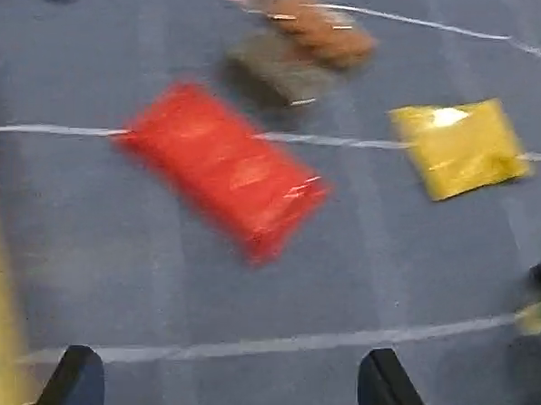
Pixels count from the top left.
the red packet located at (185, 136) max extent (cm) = 11
